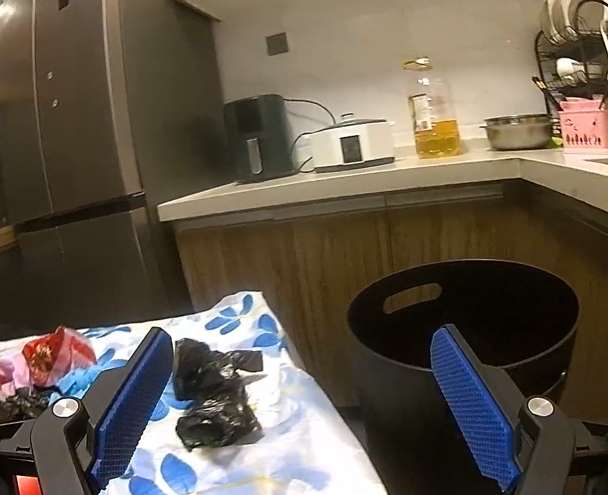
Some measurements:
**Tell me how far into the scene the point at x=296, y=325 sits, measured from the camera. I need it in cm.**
101.4 cm

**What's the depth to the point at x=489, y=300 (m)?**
0.393 m

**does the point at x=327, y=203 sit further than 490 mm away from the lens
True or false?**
True

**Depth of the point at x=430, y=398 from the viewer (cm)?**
22.6 cm

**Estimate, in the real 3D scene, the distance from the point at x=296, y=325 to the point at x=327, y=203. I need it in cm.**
35.8 cm

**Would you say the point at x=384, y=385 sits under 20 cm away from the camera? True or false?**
False

